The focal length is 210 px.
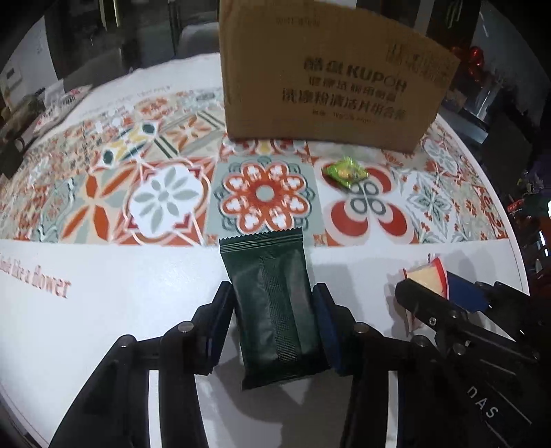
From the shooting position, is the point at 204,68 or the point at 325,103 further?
the point at 204,68

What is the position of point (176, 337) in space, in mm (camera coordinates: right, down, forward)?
(-38, 41, 71)

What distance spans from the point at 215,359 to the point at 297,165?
0.175m

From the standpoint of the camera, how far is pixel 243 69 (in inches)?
5.27

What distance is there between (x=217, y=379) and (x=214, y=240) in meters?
0.099

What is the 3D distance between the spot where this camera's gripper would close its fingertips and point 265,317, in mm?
21

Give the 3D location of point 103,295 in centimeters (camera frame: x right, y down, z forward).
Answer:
(-13.7, 4.9, 12.4)

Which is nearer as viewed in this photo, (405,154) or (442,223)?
(442,223)

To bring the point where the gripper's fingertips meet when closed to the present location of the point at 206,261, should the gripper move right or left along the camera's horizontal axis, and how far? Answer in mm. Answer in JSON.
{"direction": "left", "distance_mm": 47}

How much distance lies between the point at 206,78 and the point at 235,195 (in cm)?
31.6

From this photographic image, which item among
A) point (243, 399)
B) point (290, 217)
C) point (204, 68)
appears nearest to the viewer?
point (243, 399)

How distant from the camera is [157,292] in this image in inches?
5.18

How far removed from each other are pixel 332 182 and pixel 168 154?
6.82 inches

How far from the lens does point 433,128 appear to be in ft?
0.934

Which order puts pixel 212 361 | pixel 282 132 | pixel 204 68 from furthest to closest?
pixel 204 68, pixel 282 132, pixel 212 361

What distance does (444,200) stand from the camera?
19.2 centimetres

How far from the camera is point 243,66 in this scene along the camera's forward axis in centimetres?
13.1

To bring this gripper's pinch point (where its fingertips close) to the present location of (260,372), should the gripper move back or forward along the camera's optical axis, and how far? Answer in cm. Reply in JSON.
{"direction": "back", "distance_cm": 3.2}

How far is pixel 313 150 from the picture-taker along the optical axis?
0.682ft

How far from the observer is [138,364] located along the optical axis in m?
0.061

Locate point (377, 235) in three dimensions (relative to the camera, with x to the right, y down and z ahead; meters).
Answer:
(0.087, 0.001, 0.163)

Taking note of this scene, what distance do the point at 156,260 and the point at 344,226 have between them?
151mm

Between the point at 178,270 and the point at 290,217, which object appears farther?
the point at 290,217

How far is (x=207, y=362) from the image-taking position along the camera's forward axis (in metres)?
0.068

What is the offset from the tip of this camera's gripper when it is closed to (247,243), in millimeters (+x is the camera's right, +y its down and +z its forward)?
(-16, -29, 4)

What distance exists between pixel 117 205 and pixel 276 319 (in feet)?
0.587

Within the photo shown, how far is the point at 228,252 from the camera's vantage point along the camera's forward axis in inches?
5.20
